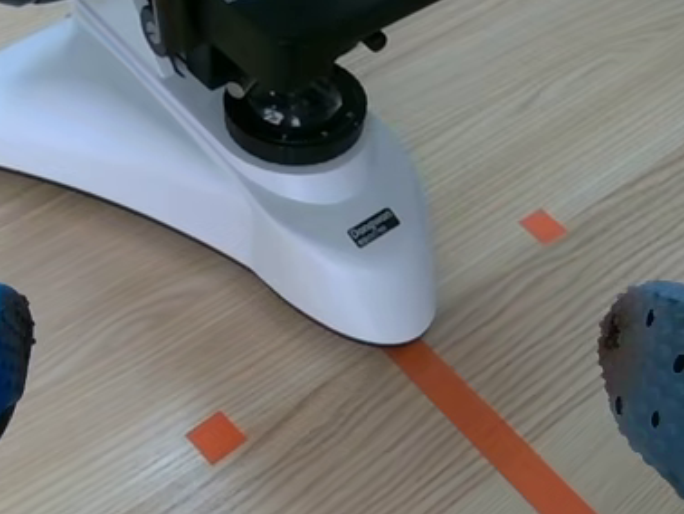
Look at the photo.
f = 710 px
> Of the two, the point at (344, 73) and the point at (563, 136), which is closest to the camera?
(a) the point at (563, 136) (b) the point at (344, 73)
b
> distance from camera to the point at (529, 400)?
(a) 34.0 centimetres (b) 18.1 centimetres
a
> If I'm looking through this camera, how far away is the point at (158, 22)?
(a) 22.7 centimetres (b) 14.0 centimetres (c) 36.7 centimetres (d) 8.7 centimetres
a
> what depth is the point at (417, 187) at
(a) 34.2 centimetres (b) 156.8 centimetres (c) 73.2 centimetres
a
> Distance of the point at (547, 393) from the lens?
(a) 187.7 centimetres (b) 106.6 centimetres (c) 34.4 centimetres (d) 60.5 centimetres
c
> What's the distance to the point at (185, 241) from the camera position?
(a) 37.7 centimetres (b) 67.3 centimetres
a
